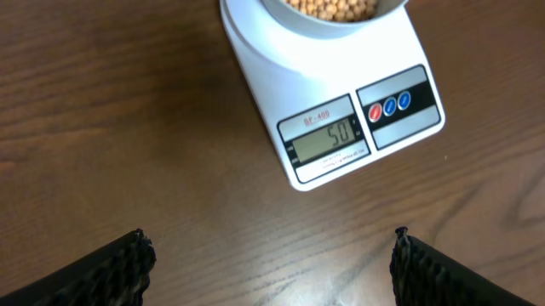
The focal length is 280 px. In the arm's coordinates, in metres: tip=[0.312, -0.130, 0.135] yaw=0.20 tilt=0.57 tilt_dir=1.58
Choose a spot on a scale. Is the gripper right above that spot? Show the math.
Scale: pixel (345, 93)
Spot straight below the gripper: (253, 209)
Error right in the picture ≈ 0.074 m
Error up in the picture ≈ 0.097 m
Picture right, in the arm's axes = (cos(yaw), sin(yaw)) = (cos(0.20), sin(0.20)) = (0.980, 0.199)
Picture up, in the arm's axes = (-sin(yaw), cos(yaw)) = (-0.199, 0.980)
Move = error right × picture right + error up × picture up = 0.074 × (0.980, 0.199) + 0.097 × (-0.199, 0.980) = (0.053, 0.110) m
New position = tip + move = (0.312, -0.130) + (0.053, 0.110) = (0.365, -0.020) m
Distance to move = √(0.053² + 0.110²) = 0.122 m
Lined up (within 0.02 m)? 0.122 ≥ 0.02, so no
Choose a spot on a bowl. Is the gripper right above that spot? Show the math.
Bowl: pixel (305, 25)
Spot straight below the gripper: (253, 209)
Error right in the picture ≈ 0.028 m
Error up in the picture ≈ 0.122 m
Picture right, in the arm's axes = (cos(yaw), sin(yaw)) = (cos(0.20), sin(0.20)) = (0.980, 0.199)
Picture up, in the arm's axes = (-sin(yaw), cos(yaw)) = (-0.199, 0.980)
Move = error right × picture right + error up × picture up = 0.028 × (0.980, 0.199) + 0.122 × (-0.199, 0.980) = (0.003, 0.125) m
New position = tip + move = (0.312, -0.130) + (0.003, 0.125) = (0.315, -0.005) m
Distance to move = √(0.003² + 0.125²) = 0.125 m
Lined up (within 0.02 m)? 0.125 ≥ 0.02, so no
